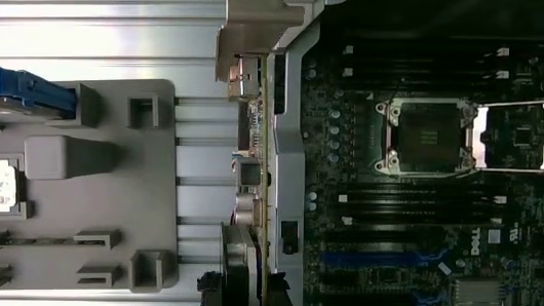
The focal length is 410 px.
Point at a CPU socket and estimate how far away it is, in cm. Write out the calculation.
Pixel: (428, 134)
Endpoints: (383, 137), (471, 137)
Apparent size = 471 − 383 = 88 px
True size ≈ 8.4 cm
Depth = focal length × true size / apparent size = 410 × 8.4 / 88 = 39.1 cm
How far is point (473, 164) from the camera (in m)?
0.381
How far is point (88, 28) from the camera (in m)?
0.407
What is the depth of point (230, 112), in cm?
40.8
